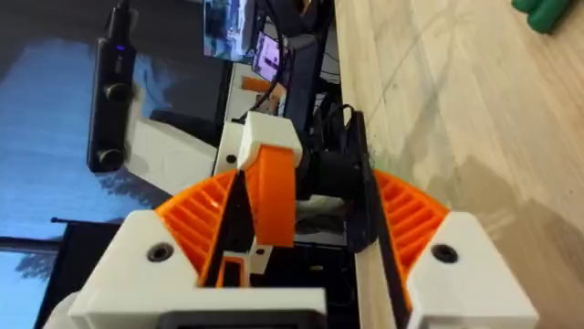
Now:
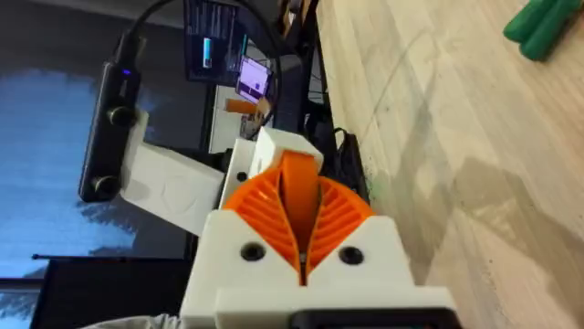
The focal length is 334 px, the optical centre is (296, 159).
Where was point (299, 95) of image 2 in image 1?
[312, 74]
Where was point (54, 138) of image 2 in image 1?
[74, 108]
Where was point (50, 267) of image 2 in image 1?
[67, 231]
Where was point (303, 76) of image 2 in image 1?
[317, 55]
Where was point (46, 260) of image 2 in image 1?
[64, 224]
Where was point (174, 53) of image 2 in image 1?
[193, 29]
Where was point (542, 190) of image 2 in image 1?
[536, 166]
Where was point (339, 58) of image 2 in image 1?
[353, 35]
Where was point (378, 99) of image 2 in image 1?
[387, 76]
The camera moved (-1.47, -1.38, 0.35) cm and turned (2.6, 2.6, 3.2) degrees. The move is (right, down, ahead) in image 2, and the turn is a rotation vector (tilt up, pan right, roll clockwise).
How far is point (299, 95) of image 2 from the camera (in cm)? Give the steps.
Match in image 1: (312, 74)
Lens distortion: small
With the camera's turn undone = (312, 74) rotated by (-2.6, -2.6, -3.2) degrees = (292, 90)
Shift in x = 292 - 299 = -7 px, too small to triangulate
Depth by eye: about 78.0 cm
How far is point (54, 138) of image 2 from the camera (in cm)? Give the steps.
Match in image 1: (74, 108)
Lens distortion: small
With the camera's turn undone = (74, 108) rotated by (-2.6, -2.6, -3.2) degrees = (51, 135)
Shift in x = 51 - 54 = -3 px, too small to triangulate
Depth by eye: about 165.3 cm
